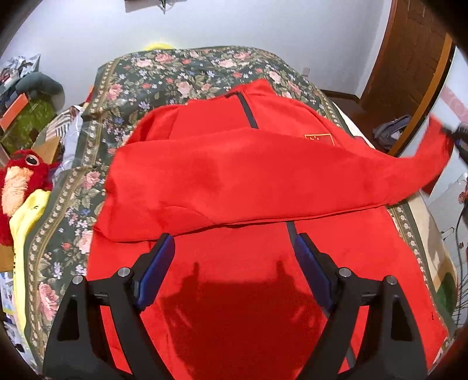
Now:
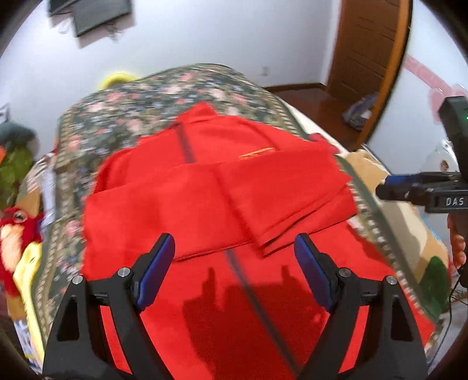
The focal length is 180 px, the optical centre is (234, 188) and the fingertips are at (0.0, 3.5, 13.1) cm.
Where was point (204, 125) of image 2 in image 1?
[266, 98]
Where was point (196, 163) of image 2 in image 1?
[260, 130]
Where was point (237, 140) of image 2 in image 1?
[299, 119]
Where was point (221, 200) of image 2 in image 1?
[283, 171]
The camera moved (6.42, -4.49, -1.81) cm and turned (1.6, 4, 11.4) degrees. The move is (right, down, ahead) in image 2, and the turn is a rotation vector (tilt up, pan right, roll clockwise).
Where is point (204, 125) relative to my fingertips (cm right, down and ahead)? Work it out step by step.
Same point in image 1: (266, 98)
Lens distortion: too large to triangulate
Depth ≈ 33.1 cm
Right of the camera ≈ -5.9 cm
Down from the camera ≈ -12.2 cm
From the fingertips = (right, down, depth) - fingertips = (-5.9, -12.2, 33.1) - (0.0, 3.5, 13.1) = (-5.9, -15.7, 20.0) cm
Between the fingers? no
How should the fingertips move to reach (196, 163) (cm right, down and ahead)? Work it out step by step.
Same point in image 1: (260, 130)
Lens distortion: small
Without the rotation = (260, 130) rotated by (-1.6, -4, -11.4) degrees = (236, 133)
Shift in x = 236 - 196 = 40 px
Pixels from centre = 236 - 234 = 2 px
Depth = (focal length × move right - pixels from centre × move ahead) / shift = (180 × 6.42 - 2 × (-1.81)) / 40 = (1155.6 - (-3.62)) / 40 = 1159.22 / 40 = 29.0 cm
Right of the camera = (x - centre x) × depth / focal length = (196 - 234) × 29.0 / 180 = -6.1 cm
Down from the camera = (y - centre y) × depth / focal length = (163 - 188) × 29.0 / 180 = -4.0 cm
From the fingertips = (right, down, depth) - fingertips = (-6.1, -4.0, 29.0) - (0.0, 3.5, 13.1) = (-6.1, -7.5, 15.9) cm
Between the fingers? no
